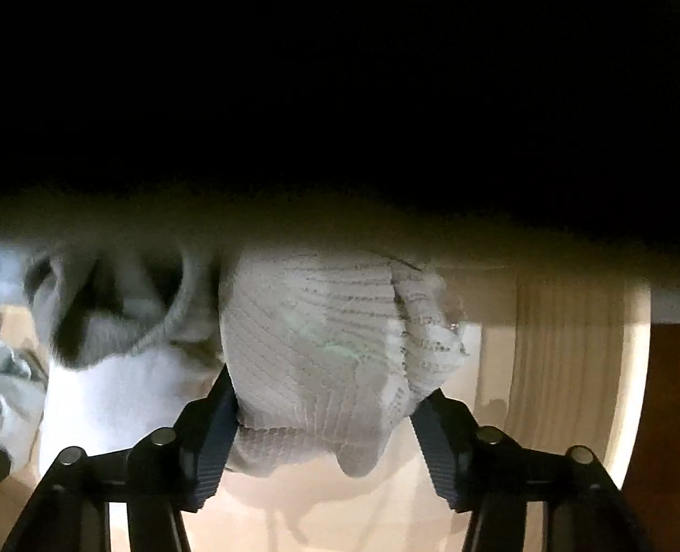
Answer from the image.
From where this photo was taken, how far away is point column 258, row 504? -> 14 cm
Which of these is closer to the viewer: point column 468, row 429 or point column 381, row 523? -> Point column 468, row 429
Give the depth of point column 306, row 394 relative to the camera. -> 8 cm
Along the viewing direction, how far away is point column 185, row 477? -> 6 cm
